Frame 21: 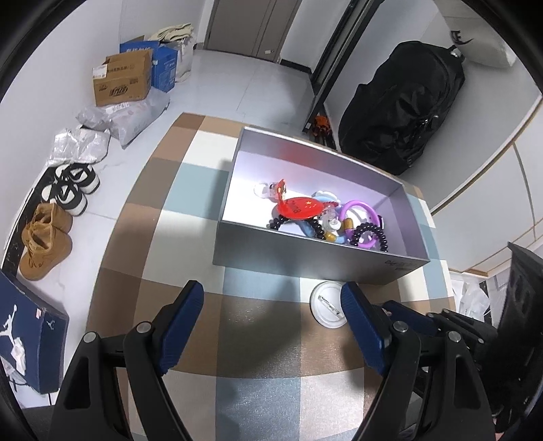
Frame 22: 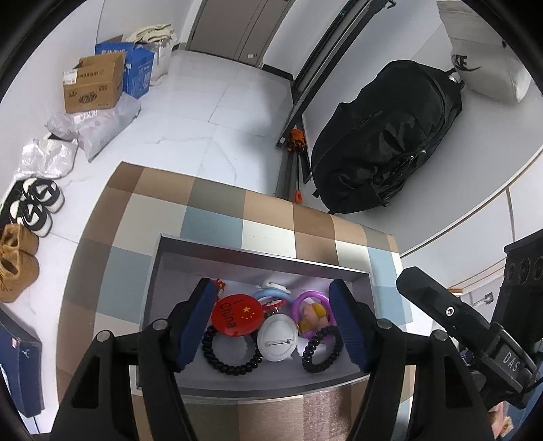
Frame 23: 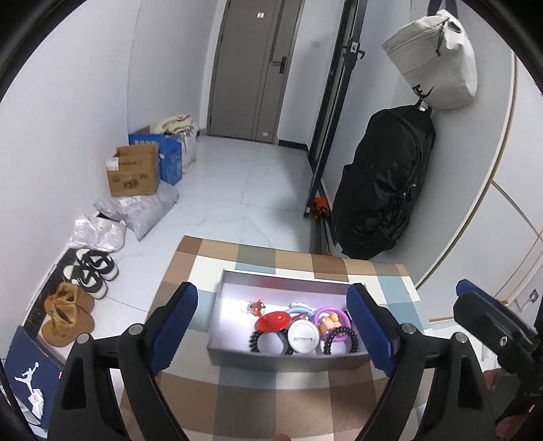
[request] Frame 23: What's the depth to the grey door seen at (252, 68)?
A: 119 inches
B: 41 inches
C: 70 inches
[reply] C
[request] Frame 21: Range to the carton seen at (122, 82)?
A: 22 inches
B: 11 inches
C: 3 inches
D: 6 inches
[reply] A
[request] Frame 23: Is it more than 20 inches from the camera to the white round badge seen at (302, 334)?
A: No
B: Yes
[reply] A
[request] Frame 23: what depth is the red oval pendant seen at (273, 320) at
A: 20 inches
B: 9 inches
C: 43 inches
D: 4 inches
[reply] B
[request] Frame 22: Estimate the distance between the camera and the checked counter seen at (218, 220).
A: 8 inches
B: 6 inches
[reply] A
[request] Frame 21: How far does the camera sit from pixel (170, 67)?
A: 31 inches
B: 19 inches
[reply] A
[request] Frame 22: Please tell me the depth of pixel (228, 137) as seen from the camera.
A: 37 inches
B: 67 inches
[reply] A
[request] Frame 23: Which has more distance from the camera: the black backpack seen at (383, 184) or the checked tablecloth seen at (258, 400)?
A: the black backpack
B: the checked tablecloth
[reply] A
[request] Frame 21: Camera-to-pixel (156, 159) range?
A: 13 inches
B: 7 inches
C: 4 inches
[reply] B
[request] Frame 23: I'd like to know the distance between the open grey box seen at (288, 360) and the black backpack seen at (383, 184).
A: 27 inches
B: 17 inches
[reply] B
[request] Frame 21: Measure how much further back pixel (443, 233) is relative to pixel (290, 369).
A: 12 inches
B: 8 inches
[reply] A
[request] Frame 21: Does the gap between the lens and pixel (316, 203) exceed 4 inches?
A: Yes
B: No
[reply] A
